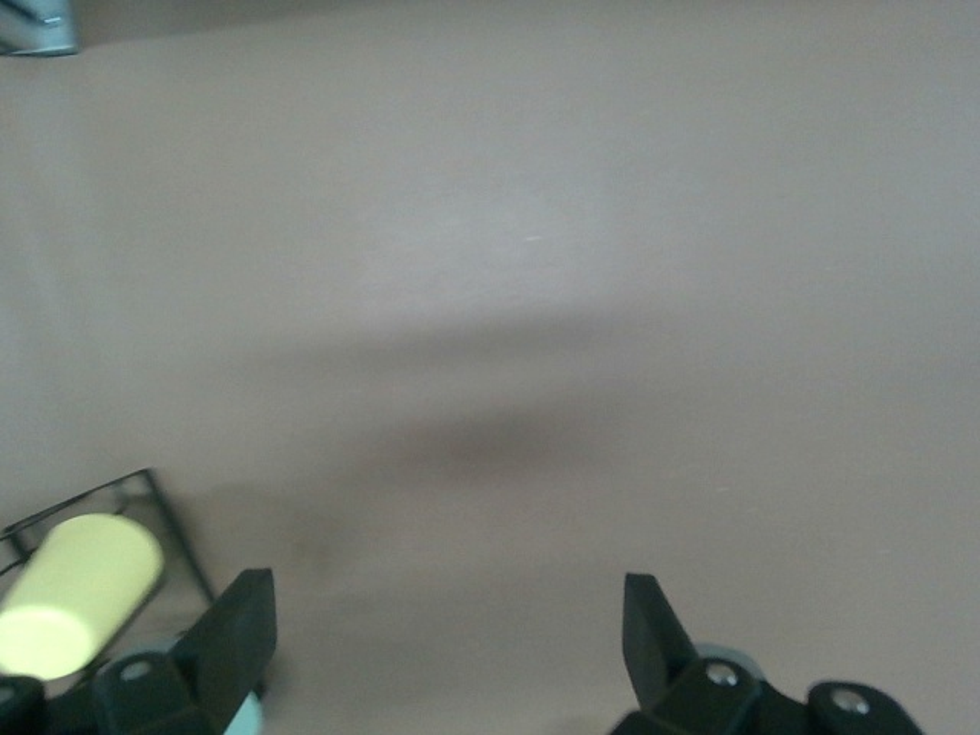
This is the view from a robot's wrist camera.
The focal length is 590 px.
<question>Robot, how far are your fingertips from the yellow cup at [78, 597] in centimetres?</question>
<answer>31.4 centimetres.</answer>
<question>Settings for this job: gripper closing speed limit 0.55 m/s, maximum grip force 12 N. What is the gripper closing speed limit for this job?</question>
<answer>0.55 m/s</answer>
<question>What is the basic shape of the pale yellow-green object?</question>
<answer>Roughly cylindrical</answer>
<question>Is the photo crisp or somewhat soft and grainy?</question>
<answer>It is somewhat soft and grainy, with dim, muted lighting.</answer>
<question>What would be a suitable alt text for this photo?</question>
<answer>A robot gripper's dark jaws over a plain greyish surface, with a pale yellow-green object in a black wire rack at the lower left.</answer>
